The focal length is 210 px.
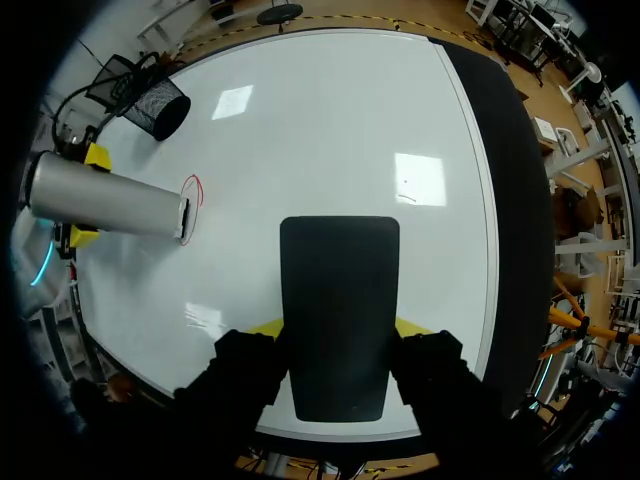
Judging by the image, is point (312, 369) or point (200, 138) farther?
point (200, 138)

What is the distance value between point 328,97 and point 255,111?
0.087 metres

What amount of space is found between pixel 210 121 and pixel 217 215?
0.134 metres

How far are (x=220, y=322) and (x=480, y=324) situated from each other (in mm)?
279

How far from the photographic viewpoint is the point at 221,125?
204mm

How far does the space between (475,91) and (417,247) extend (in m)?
0.251

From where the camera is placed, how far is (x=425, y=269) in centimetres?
18.1

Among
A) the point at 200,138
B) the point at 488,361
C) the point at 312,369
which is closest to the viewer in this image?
the point at 312,369

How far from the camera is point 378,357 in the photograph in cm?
8.9

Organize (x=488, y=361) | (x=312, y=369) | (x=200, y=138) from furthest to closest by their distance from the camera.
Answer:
(x=200, y=138) > (x=488, y=361) > (x=312, y=369)

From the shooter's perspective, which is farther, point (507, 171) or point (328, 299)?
point (507, 171)

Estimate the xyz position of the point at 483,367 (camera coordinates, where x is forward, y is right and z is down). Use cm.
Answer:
(16.8, 17.7, 15.1)

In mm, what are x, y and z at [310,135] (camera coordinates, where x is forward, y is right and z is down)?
(196, -25, -107)

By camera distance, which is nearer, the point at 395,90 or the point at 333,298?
the point at 333,298

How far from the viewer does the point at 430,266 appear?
181 mm

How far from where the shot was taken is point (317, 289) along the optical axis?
88 millimetres

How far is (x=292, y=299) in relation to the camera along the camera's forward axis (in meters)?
0.088

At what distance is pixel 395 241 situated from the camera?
0.088 m

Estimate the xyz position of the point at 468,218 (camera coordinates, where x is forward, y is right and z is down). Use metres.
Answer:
(0.182, 0.136, -0.022)

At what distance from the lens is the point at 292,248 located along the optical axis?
88mm

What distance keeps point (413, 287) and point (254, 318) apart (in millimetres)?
155

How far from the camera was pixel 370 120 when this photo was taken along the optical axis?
7.63 inches

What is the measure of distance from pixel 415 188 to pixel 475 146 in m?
0.104
